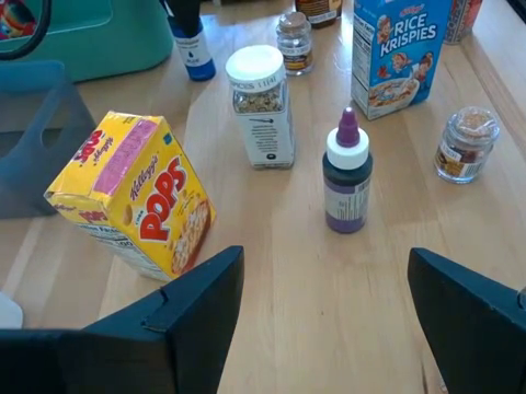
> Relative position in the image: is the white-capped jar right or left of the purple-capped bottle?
left
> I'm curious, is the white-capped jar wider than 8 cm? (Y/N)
N
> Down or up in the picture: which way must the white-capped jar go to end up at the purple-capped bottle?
down
